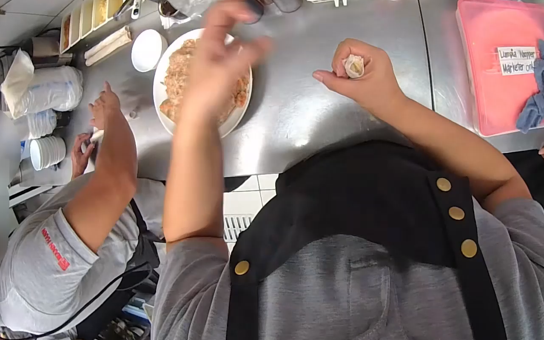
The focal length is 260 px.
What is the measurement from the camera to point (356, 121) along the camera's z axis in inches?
20.45

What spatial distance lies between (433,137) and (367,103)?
0.099 metres

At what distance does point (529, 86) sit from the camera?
0.345 m

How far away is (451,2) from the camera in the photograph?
0.401 metres

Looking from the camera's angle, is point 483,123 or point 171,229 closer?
point 171,229

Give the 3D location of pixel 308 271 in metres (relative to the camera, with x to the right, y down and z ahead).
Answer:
(0.028, 0.085, 0.204)

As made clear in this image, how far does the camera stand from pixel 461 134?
0.925ft

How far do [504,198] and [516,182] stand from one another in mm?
34

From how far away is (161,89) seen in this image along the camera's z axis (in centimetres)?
53.2

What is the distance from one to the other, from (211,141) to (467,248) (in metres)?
0.283

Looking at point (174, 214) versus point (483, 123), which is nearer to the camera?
point (174, 214)

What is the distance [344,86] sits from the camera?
1.034 ft

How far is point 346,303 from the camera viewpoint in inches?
6.64

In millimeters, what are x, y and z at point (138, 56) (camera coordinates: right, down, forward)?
(-348, -275, 554)

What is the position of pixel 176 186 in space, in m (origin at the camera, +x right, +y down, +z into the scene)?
(-0.124, 0.022, 0.322)

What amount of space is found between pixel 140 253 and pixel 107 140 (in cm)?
29.7

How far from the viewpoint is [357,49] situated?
10.93 inches

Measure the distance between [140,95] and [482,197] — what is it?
2.580ft

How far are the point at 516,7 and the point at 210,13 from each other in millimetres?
630

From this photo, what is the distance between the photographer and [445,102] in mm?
450
